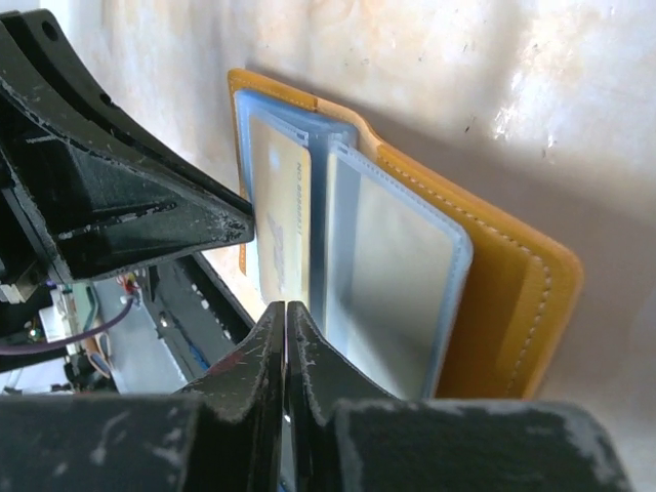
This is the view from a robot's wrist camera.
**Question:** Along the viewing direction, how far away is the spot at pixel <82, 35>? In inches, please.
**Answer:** Approximately 16.2 in

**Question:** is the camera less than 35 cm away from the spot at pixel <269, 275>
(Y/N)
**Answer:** Y

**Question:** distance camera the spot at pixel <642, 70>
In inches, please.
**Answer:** Approximately 3.2 in

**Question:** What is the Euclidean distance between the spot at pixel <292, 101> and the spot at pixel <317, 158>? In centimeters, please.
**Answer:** Approximately 3.7 cm

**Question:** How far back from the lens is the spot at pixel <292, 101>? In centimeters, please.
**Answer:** Approximately 15.8 cm

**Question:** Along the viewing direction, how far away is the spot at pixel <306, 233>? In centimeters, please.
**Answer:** Approximately 14.3 cm

